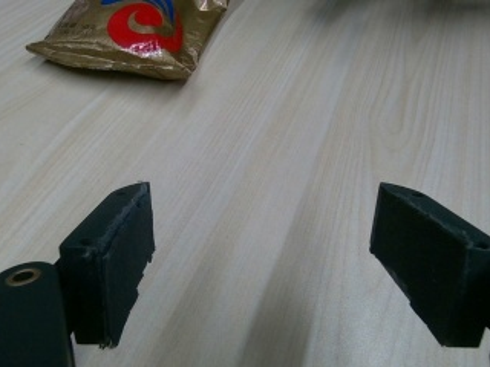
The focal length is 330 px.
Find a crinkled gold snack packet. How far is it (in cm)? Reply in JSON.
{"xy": [143, 37], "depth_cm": 18.6}
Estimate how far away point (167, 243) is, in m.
0.14
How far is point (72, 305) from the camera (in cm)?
6.6
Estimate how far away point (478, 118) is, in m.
0.20
